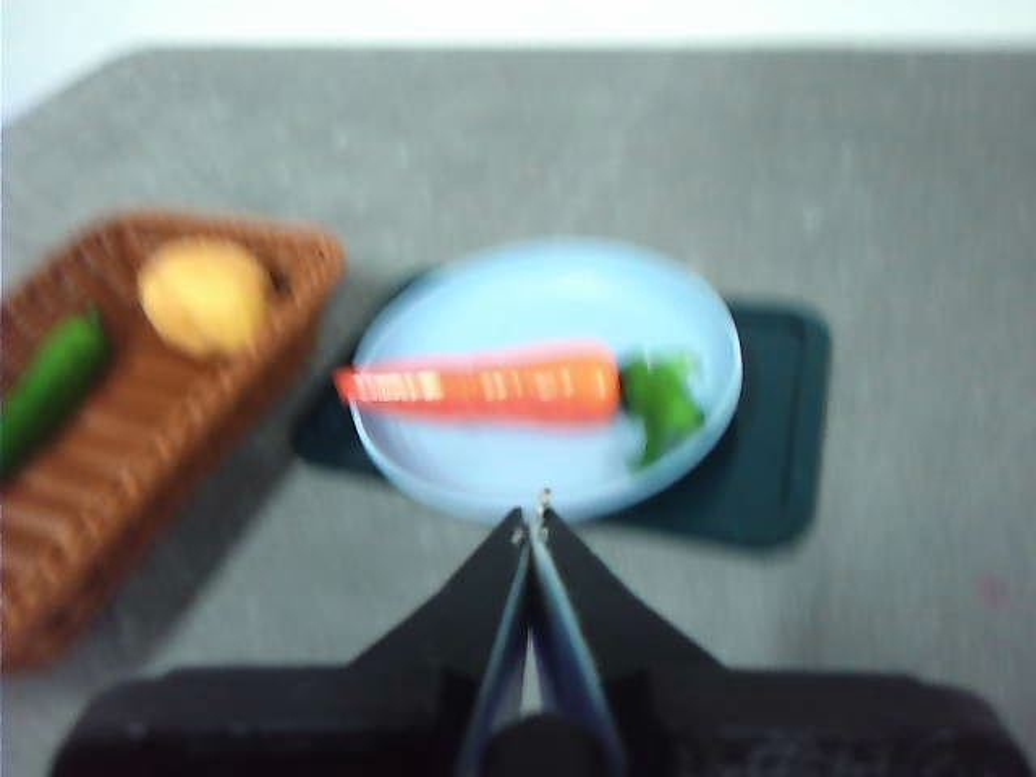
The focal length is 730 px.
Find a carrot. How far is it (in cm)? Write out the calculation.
Location: (488, 387)
Edges: (335, 385), (619, 385)
Span in pixels = 619 - 335 = 284 px
True span ≈ 14.1 cm
Distance = focal length × true span / span in pixels = 730 × 14.1 / 284 = 36.2 cm
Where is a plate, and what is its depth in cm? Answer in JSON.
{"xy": [400, 318], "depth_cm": 42.0}
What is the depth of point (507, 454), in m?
0.368
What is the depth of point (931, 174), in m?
0.495
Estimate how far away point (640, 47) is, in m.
0.713
